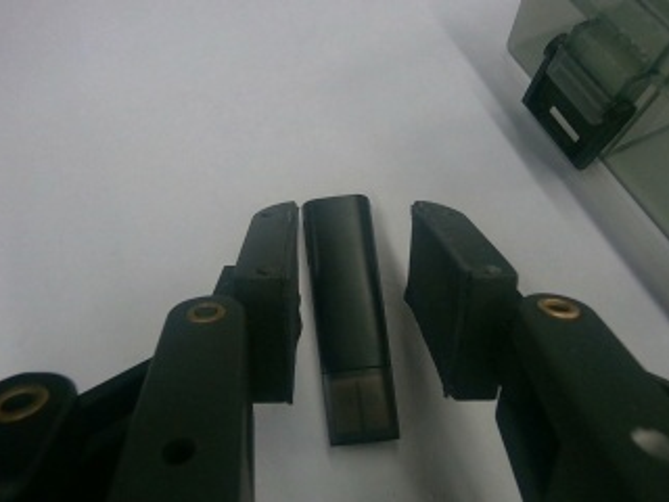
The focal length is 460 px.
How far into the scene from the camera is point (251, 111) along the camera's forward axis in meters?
0.14

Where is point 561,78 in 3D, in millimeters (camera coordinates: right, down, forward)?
(58, -44, 117)

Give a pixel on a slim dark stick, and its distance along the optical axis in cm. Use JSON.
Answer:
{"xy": [352, 314], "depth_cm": 10.1}

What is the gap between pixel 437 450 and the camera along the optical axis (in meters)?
0.10

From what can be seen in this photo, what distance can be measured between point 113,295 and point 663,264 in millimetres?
145

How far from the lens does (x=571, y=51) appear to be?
0.367ft

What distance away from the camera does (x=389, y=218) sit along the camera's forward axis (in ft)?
0.42

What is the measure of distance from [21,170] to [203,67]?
0.07m

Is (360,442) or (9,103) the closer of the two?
(360,442)

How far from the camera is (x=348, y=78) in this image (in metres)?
0.15

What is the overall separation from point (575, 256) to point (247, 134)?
0.10 meters

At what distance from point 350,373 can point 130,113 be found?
4.32 inches

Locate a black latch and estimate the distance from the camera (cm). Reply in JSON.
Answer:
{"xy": [578, 99], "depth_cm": 11.5}

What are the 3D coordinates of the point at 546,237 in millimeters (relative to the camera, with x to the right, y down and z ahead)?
(57, -4, 123)

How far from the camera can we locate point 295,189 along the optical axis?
133 mm

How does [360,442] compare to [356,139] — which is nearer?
[360,442]

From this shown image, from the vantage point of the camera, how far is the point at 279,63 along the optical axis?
0.497 ft

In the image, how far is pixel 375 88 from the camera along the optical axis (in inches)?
5.72

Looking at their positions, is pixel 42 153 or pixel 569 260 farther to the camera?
pixel 42 153
